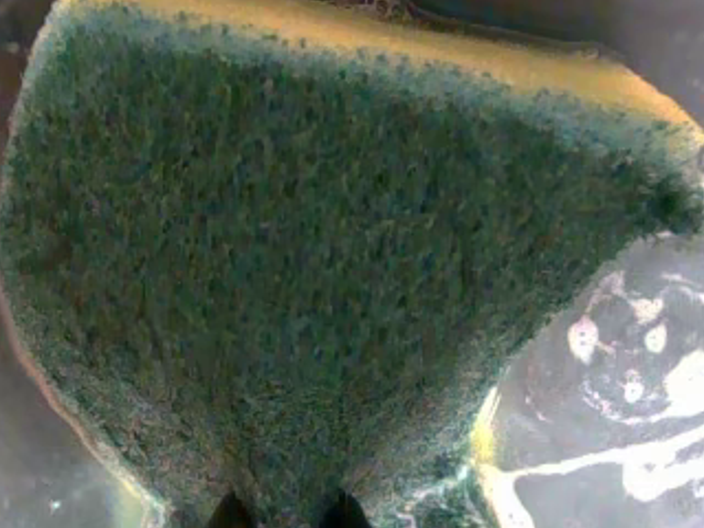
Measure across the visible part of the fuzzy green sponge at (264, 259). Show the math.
Actual span ≈ 6.5 cm
Endpoints: (2, 198), (542, 325)
Span in the image = √((542 − 2)² + (325 − 198)²) = 555 px
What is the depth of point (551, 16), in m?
0.088
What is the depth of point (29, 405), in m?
0.096
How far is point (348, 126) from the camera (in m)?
0.074
